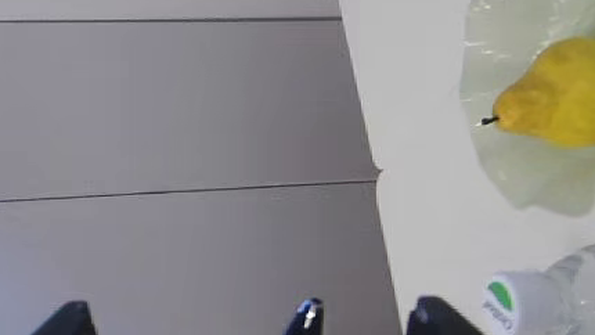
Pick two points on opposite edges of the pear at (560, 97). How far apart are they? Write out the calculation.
Actual size ≈ 7.4 cm
Opposite edges: (548, 143), (578, 36)
Size in the image = √((578 − 548)² + (143 − 36)²) = 111 px
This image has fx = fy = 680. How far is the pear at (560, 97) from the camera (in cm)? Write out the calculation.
Depth = focal length × actual size ÷ size in the image = 680 × 7.4 ÷ 111 = 45.3 cm
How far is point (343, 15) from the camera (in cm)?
101.2
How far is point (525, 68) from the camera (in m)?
0.559
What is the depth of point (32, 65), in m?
1.457
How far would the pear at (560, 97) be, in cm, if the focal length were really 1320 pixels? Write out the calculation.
Depth = focal length × actual size ÷ size in the image = 1320 × 7.4 ÷ 111 = 88.0 cm
